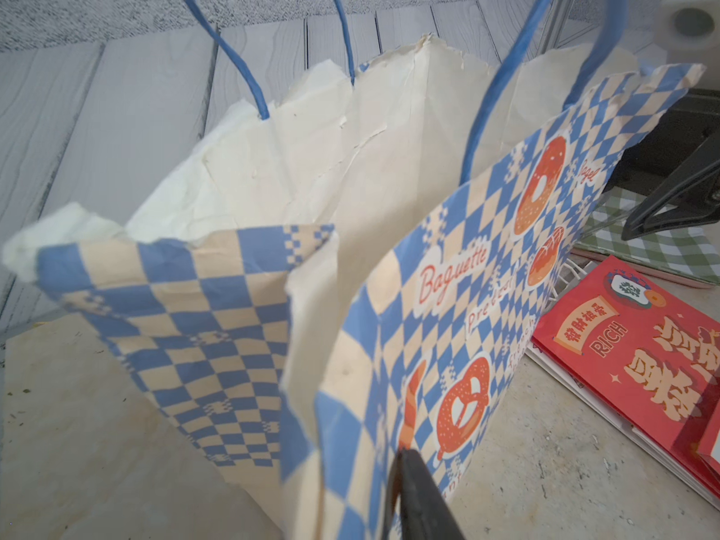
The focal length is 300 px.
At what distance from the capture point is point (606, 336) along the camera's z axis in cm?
33.2

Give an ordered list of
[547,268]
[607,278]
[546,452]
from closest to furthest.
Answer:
[547,268] → [546,452] → [607,278]

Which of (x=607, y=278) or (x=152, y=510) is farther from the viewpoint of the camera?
(x=607, y=278)

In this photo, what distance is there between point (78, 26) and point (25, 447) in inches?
14.67

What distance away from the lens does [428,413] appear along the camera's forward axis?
120 mm

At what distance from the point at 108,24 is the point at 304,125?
1.025ft

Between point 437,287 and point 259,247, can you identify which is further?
point 437,287

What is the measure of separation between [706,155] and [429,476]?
247 millimetres

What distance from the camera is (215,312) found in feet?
0.243

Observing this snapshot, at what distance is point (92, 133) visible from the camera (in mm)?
326

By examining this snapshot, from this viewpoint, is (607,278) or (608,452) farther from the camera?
(607,278)

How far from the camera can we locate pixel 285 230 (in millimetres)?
66

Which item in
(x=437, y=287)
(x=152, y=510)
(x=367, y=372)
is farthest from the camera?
(x=152, y=510)

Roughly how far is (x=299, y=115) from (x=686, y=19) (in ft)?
0.724

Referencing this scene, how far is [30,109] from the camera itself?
29.3 centimetres

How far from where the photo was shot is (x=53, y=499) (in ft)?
0.816

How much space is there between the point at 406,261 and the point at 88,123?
41.1cm

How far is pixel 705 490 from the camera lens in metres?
0.252

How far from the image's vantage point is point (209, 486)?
0.839 ft

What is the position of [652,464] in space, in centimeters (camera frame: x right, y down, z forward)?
(27.6, 17.1, 27.2)

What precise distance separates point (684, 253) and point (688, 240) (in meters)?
0.041

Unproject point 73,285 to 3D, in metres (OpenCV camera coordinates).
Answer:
(-0.060, 0.003, 0.063)

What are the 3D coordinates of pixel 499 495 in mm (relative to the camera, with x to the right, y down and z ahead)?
(122, 185, 253)
